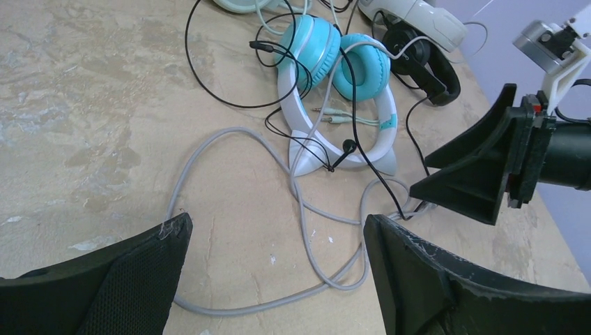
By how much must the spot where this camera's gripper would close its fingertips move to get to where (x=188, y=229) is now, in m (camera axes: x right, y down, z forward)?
(-0.045, 0.003, -0.006)

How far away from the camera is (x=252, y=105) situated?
0.332 m

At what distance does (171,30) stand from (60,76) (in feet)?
0.398

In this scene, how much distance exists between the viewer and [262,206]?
0.286 m

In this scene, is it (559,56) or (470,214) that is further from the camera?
(470,214)

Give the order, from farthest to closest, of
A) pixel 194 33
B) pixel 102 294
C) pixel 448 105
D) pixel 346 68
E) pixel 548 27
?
pixel 448 105 → pixel 346 68 → pixel 194 33 → pixel 548 27 → pixel 102 294

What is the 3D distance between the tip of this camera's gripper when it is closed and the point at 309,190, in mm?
177

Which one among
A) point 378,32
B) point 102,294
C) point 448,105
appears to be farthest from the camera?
point 448,105

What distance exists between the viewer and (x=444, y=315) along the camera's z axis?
0.245 ft

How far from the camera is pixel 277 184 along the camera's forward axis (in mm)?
306

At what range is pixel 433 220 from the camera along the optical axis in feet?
1.380

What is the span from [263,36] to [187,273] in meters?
0.304

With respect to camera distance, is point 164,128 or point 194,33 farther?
point 194,33

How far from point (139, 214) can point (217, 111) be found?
12.7 cm

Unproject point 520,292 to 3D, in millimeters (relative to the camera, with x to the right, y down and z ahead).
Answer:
(49, 27, 65)

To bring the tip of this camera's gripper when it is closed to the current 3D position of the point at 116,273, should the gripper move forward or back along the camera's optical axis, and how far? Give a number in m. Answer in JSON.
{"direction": "back", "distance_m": 0.064}

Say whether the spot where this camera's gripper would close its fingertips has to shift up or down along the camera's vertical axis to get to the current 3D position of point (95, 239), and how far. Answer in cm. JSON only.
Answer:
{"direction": "down", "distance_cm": 2.3}

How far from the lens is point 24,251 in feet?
0.604

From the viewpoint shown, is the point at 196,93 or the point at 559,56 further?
the point at 196,93

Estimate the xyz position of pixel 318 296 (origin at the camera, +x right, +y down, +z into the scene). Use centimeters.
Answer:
(1.8, 11.7, 27.8)

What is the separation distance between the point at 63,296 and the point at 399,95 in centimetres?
52.9

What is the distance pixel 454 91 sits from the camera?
1.869 feet

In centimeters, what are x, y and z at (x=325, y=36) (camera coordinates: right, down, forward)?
(2.8, -14.6, 32.8)

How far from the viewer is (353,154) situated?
1.145 ft

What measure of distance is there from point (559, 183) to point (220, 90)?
0.329 m

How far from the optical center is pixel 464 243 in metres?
0.438

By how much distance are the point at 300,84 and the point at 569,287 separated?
2.079 ft
